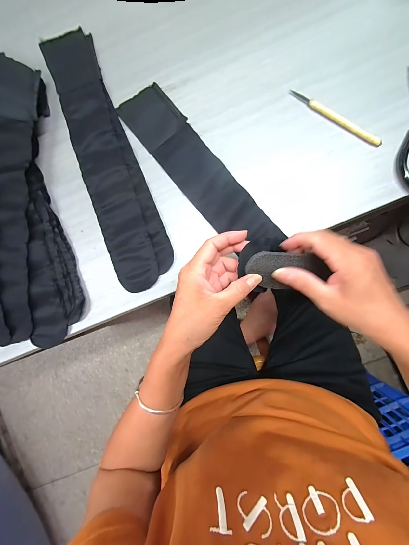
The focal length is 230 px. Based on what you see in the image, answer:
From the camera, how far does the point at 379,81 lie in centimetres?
32.4

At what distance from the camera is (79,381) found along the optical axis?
3.531 ft

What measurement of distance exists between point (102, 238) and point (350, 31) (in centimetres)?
47.0

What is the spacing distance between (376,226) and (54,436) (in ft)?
5.681

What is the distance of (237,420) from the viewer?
0.311 m

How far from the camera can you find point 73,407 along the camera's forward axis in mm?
1086

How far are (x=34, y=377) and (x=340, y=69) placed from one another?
1507mm

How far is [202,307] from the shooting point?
0.785 ft

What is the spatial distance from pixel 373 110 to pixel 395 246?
88.7 centimetres

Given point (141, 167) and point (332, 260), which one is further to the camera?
point (141, 167)

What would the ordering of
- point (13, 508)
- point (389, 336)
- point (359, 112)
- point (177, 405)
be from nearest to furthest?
point (389, 336)
point (177, 405)
point (359, 112)
point (13, 508)

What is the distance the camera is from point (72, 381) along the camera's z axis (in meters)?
1.077

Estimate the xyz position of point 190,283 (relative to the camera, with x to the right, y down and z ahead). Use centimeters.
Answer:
(-1.5, 1.1, 24.5)

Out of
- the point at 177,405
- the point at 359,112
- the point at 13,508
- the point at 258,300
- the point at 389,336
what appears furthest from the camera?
the point at 13,508

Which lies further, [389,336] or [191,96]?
[191,96]

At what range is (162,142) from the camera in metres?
0.347

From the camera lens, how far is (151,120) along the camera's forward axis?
350 millimetres

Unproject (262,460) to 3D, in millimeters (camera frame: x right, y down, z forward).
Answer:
(64, 207, 251)

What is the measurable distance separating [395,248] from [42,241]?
1256 millimetres

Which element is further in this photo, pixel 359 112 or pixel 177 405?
pixel 359 112

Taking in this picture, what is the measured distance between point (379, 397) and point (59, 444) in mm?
1367

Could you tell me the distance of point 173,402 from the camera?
283 millimetres

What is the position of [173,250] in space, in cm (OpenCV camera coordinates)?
(-4.6, -3.3, 34.1)
